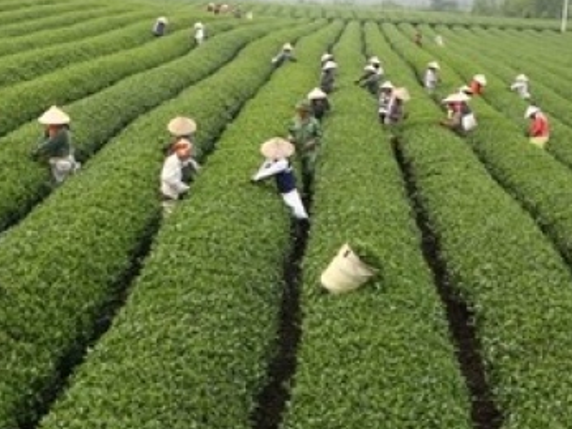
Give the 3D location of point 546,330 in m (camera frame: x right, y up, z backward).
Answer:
(3.31, -1.53, -11.68)

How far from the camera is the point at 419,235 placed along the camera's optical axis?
16.0m

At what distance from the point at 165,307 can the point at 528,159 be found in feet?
43.2

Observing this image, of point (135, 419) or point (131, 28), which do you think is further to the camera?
point (131, 28)

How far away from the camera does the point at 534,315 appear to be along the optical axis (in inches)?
477

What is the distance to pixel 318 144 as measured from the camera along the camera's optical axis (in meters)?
21.9

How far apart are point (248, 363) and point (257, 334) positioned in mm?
912

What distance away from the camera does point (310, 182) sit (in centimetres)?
2024

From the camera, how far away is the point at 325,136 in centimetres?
2311

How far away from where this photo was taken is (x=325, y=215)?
16213mm

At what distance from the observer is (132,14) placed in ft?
179

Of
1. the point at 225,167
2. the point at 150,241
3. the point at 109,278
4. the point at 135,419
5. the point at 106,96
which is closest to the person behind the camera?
the point at 135,419

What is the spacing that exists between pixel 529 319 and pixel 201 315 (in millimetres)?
4391

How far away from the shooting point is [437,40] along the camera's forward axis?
210 feet

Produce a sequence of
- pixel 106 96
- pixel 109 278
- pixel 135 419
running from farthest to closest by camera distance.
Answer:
1. pixel 106 96
2. pixel 109 278
3. pixel 135 419

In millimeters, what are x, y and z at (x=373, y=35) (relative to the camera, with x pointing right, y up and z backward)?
(5991, 12759, -64807)

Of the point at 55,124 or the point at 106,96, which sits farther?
the point at 106,96

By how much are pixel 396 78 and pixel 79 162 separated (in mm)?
22039

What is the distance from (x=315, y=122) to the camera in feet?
70.7

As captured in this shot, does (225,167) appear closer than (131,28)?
Yes

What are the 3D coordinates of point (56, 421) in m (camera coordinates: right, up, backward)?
(-2.35, -2.13, -8.46)

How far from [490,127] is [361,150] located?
18.6 ft

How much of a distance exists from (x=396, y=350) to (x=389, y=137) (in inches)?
582
